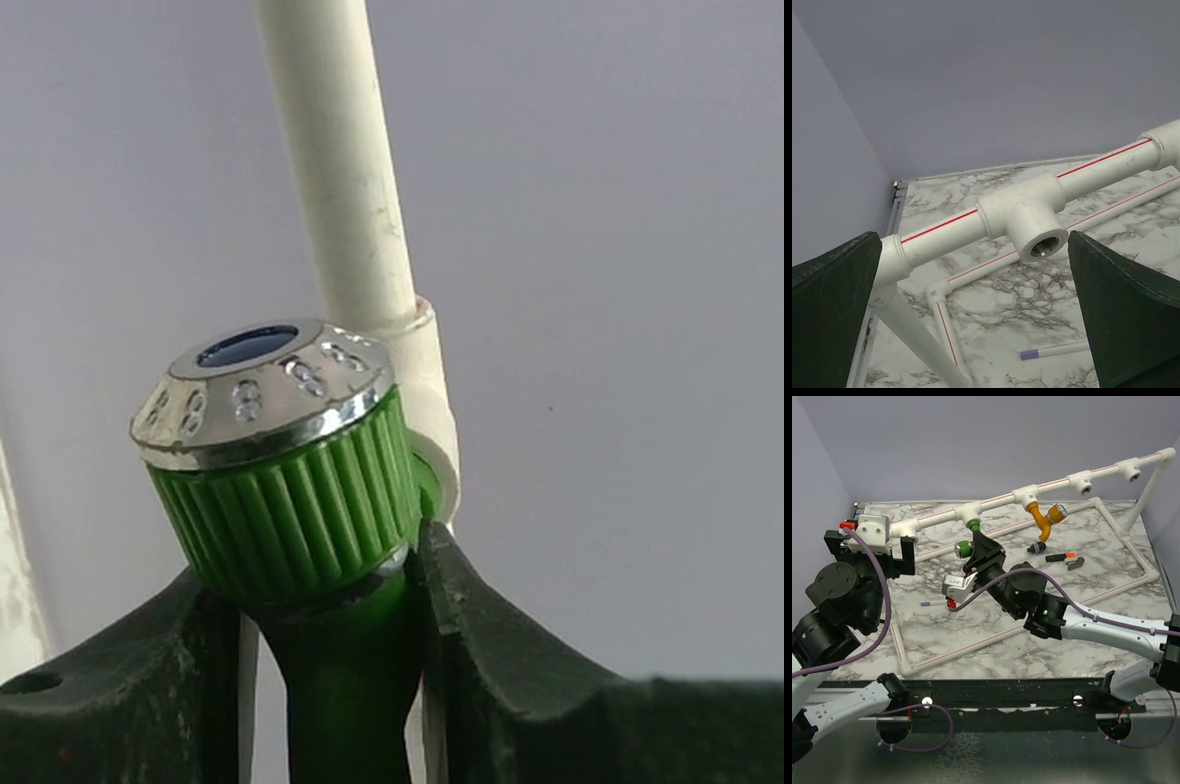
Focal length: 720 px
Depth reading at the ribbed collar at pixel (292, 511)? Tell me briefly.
Approximately 9.4 cm.
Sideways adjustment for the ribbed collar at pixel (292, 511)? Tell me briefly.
Roughly 0.4 cm to the left for the ribbed collar at pixel (292, 511).
